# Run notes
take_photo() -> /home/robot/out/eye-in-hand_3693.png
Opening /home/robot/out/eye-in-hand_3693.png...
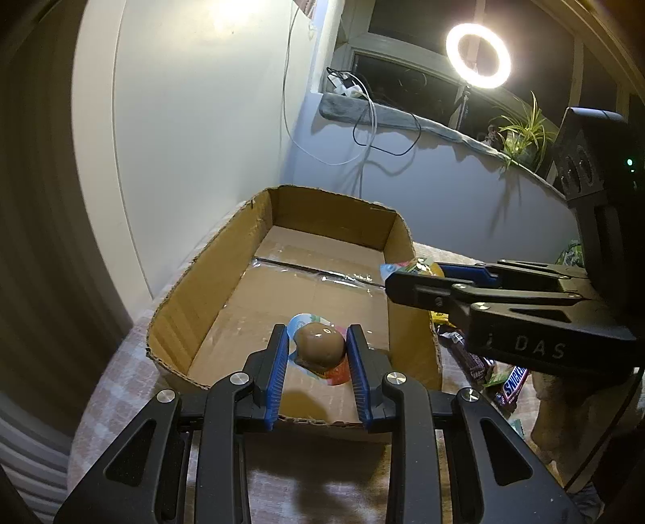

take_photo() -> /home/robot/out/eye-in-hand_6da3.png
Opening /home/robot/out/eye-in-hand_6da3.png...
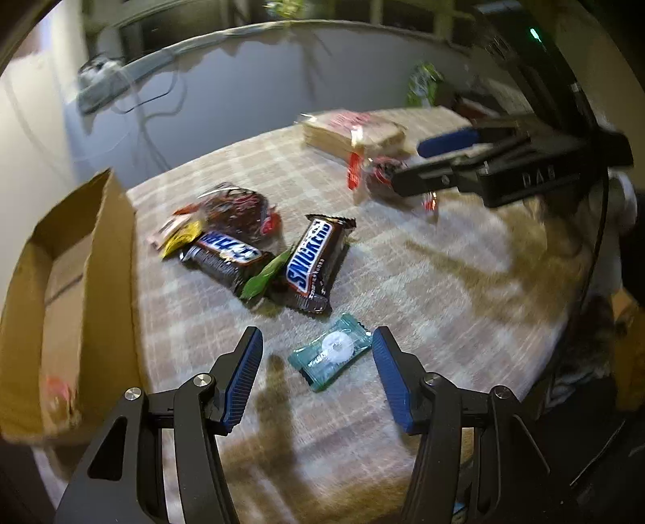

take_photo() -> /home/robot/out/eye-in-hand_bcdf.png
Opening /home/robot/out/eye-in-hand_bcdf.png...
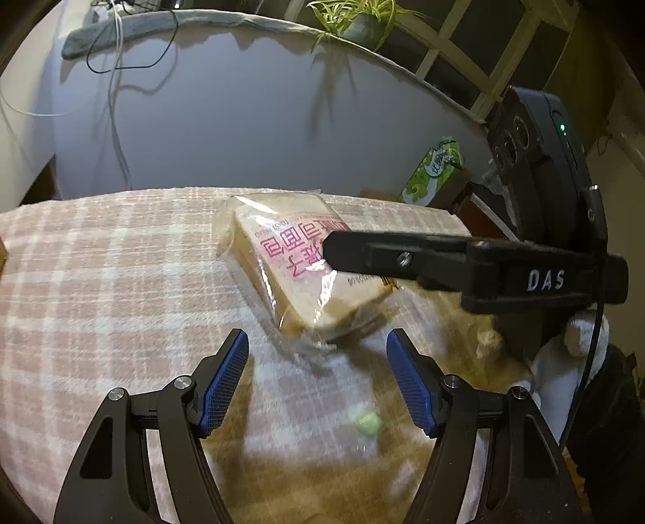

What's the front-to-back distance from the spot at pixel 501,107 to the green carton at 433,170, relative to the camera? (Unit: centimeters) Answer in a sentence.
Measured from the camera, the green carton at 433,170 sits behind the spot at pixel 501,107 by 63 centimeters.

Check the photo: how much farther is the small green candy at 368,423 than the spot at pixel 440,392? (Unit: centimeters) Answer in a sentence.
From the viewpoint, the small green candy at 368,423 is farther than the spot at pixel 440,392 by approximately 5 centimeters.

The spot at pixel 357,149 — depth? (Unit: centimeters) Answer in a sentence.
The photo places the spot at pixel 357,149 at a depth of 67 centimeters.

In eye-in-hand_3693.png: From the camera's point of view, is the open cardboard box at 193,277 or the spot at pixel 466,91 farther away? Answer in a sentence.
From the camera's viewpoint, the farther of the spot at pixel 466,91 and the open cardboard box at 193,277 is the spot at pixel 466,91.

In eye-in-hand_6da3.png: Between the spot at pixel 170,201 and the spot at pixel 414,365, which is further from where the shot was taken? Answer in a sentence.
Between the spot at pixel 414,365 and the spot at pixel 170,201, the object deeper in the scene is the spot at pixel 170,201.

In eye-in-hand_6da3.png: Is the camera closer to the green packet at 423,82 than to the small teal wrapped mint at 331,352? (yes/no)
no

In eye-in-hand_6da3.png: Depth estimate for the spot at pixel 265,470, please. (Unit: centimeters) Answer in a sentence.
The spot at pixel 265,470 lies at roughly 10 centimeters from the camera.

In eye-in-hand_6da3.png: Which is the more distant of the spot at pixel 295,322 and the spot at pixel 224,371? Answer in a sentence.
From the camera's viewpoint, the farther of the spot at pixel 295,322 and the spot at pixel 224,371 is the spot at pixel 295,322.

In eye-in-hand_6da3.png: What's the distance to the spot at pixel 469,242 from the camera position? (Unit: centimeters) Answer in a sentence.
The depth of the spot at pixel 469,242 is 19 centimeters.

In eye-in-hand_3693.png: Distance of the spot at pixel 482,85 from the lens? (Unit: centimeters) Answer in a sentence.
From where the picture was taken, the spot at pixel 482,85 is about 55 centimeters away.

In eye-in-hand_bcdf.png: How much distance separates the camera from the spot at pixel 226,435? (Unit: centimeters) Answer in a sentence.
The distance between the lens and the spot at pixel 226,435 is 10 centimeters.

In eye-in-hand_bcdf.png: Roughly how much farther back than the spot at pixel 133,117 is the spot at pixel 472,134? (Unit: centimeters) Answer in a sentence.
Behind the spot at pixel 133,117, at a greater camera distance, sits the spot at pixel 472,134, by 35 centimeters.

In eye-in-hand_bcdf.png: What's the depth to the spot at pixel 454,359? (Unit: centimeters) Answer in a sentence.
The camera sees the spot at pixel 454,359 at a depth of 19 centimeters.

